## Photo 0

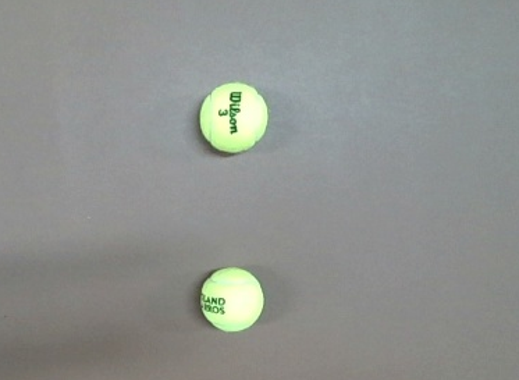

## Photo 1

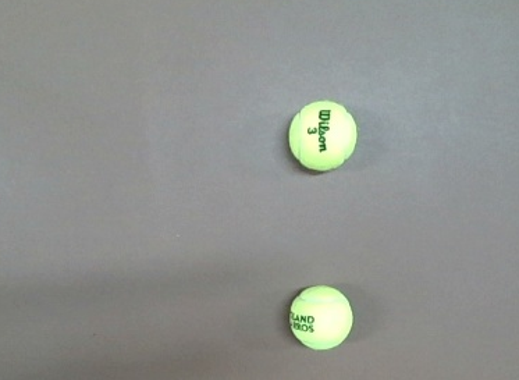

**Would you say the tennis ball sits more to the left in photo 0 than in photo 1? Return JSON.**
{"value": "yes"}

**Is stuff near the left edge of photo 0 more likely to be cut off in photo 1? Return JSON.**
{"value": "no"}

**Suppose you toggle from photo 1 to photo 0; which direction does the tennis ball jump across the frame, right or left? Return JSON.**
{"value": "left"}

